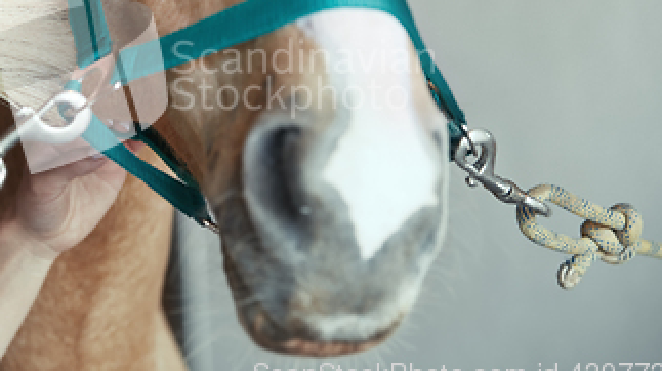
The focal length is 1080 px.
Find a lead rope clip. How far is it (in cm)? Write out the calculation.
Location: (486, 171)
Opposite edges: (460, 142), (550, 214)
Size in pixels = sqrt((550 - 460)^2 + (214 - 142)^2) = 115 px
Real size ≈ 6.6 cm
Distance = focal length * real size / size in pixels = 1080 * 6.6 / 115 = 62.0 cm
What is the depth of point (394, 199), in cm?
50.7
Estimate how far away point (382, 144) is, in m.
0.512
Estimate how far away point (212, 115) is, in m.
0.587
